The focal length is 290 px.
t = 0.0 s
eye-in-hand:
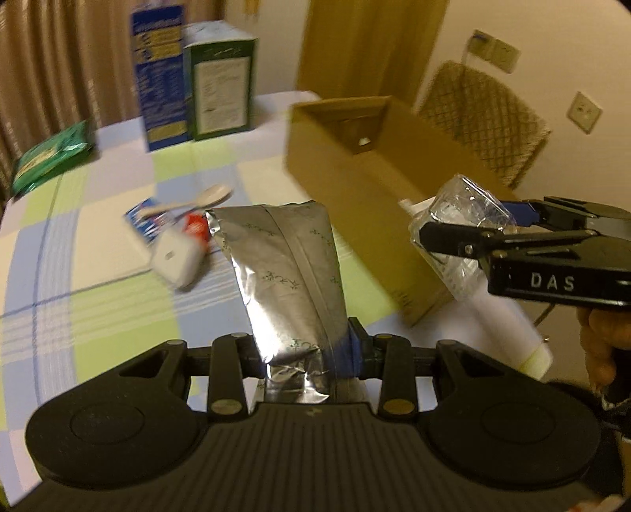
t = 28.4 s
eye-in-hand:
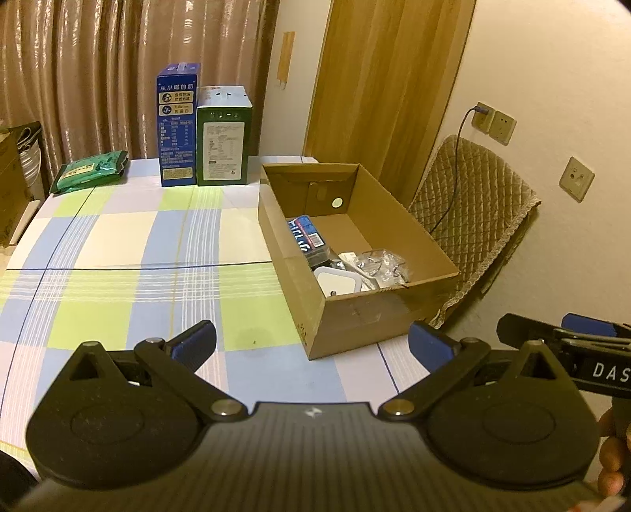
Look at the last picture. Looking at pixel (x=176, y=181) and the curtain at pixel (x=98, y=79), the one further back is the curtain at pixel (x=98, y=79).
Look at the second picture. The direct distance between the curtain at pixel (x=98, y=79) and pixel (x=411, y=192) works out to 64.4 inches.
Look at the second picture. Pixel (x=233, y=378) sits 13.7 inches from the camera.
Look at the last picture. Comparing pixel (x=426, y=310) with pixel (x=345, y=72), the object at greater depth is pixel (x=345, y=72).
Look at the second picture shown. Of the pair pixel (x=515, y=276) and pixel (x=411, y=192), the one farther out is pixel (x=411, y=192).
